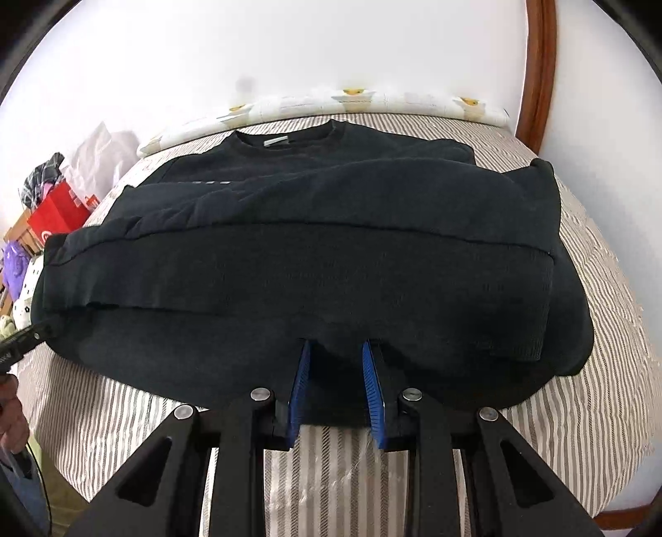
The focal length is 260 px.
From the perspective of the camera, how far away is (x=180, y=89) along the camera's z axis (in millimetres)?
404

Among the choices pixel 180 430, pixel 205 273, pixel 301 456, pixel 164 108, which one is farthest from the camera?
pixel 164 108

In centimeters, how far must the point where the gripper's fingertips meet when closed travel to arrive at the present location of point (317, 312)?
2.1

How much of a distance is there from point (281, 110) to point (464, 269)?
507mm

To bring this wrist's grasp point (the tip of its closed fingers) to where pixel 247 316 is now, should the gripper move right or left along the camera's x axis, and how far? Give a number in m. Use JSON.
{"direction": "left", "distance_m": 0.049}

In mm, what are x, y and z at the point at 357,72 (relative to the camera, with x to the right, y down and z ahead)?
(46, -430, 414)

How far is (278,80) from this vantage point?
42.5 cm

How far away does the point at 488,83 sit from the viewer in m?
0.38

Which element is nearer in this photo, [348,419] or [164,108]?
[348,419]

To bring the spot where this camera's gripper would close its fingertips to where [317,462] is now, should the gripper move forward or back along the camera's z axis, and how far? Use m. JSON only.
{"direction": "back", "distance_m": 0.026}

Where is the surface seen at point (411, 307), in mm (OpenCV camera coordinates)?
(36, 15, 119)

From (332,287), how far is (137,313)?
0.477ft

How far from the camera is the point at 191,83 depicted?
1.310ft

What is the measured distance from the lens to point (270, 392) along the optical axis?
0.245 ft

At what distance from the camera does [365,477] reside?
96 millimetres

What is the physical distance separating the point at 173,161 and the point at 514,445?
49.1 cm

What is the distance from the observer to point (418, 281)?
120 mm

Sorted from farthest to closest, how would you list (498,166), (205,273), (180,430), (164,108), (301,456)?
(164,108) > (498,166) > (205,273) > (301,456) > (180,430)

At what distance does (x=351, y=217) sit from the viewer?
133 millimetres

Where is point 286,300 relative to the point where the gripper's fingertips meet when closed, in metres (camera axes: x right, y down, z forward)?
(-0.026, -0.024, 0.001)

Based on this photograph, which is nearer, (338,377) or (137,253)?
(338,377)

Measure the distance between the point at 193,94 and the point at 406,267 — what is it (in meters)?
0.64

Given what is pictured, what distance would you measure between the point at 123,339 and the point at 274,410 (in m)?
0.15

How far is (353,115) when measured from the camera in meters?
0.45

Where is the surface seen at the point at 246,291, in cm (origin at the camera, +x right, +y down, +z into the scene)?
(-4.8, 0.8, 13.4)

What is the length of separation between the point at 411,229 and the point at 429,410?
0.09 m

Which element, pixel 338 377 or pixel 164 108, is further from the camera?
pixel 164 108
